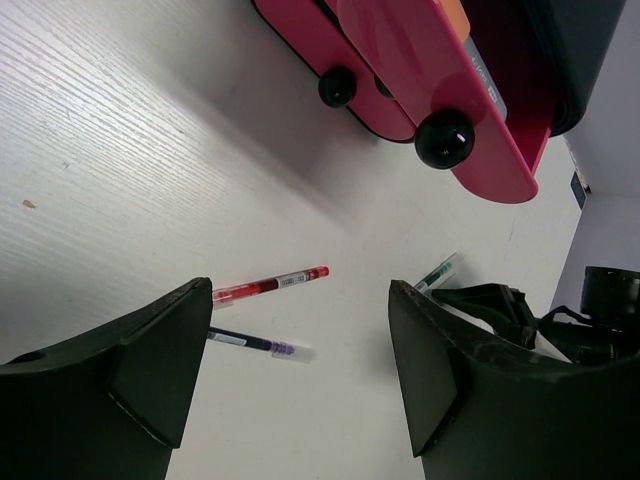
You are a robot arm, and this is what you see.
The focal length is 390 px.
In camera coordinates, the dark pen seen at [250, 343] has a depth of 329mm.
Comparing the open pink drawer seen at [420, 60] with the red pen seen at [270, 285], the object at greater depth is the red pen.
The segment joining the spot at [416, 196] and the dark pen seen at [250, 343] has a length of 250mm.
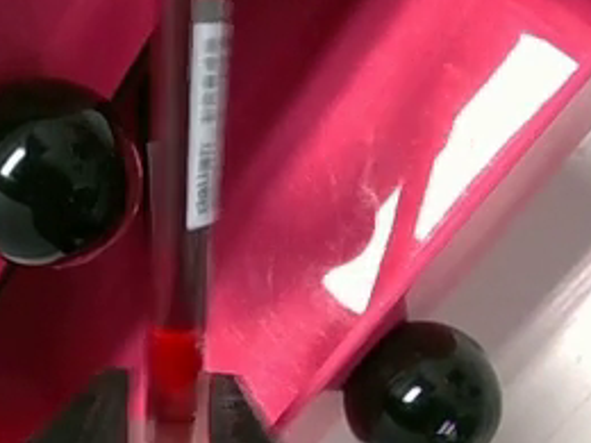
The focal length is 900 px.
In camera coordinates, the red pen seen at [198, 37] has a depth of 117mm.
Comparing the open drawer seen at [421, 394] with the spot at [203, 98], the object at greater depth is the open drawer seen at [421, 394].
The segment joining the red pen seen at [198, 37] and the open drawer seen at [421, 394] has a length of 85mm.
